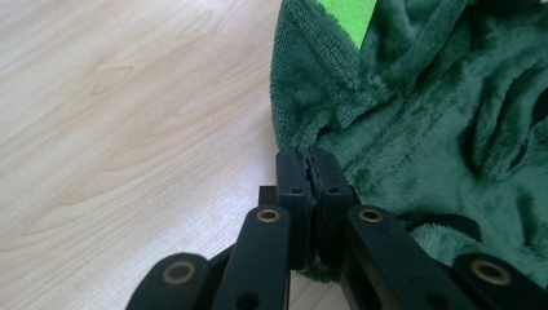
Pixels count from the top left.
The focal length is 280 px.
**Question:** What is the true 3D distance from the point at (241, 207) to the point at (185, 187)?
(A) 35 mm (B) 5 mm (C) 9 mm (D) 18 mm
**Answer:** A

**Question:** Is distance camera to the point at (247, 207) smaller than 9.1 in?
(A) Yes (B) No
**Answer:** A

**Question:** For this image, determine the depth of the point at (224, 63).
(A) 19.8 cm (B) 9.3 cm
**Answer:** A

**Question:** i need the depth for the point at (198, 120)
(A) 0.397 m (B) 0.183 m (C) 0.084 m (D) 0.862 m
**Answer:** B

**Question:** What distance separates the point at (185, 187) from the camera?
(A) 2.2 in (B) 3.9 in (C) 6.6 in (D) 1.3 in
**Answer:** C

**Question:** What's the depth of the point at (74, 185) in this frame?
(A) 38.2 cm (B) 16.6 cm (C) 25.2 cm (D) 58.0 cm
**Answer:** B

